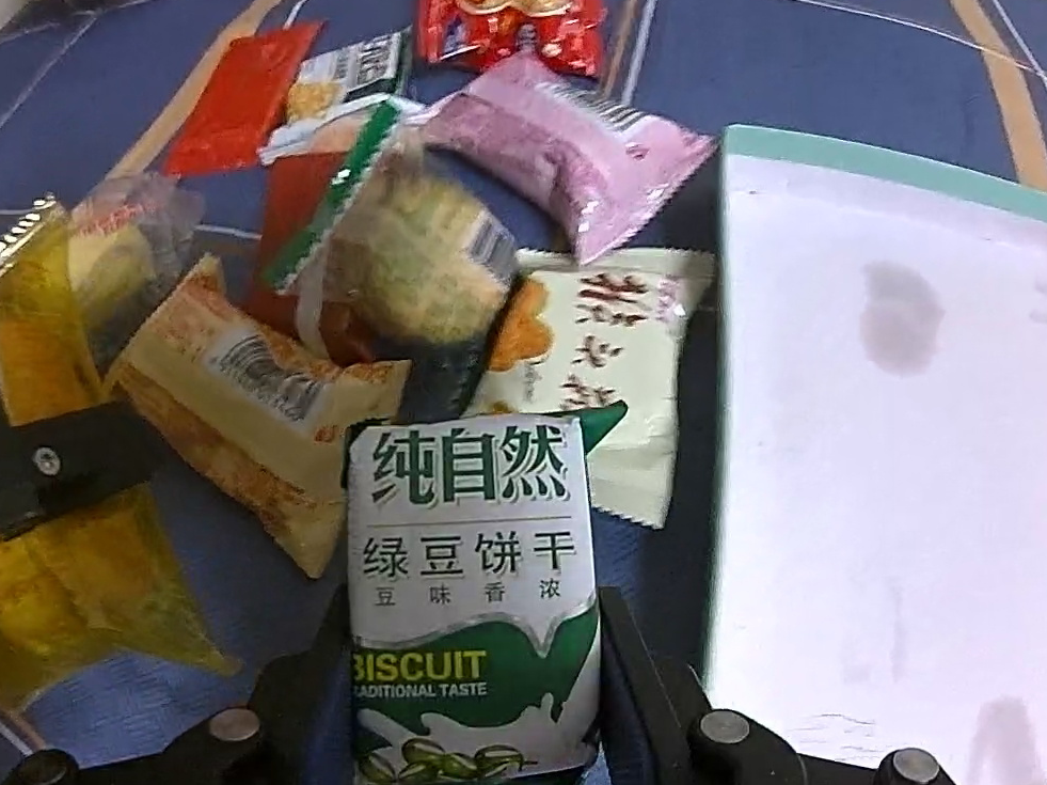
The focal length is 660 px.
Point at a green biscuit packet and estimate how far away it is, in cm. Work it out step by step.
Location: (473, 596)
Edge pixels: (351, 627), (598, 622)
Span in the image = sqrt((598 - 351)**2 + (627 - 622)**2) = 247 px
True span ~ 3.9 cm
Distance = focal length * true span / span in the image = 660 * 3.9 / 247 = 10.4 cm
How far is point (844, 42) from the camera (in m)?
0.25
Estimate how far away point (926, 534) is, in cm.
15.9
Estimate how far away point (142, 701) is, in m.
0.18
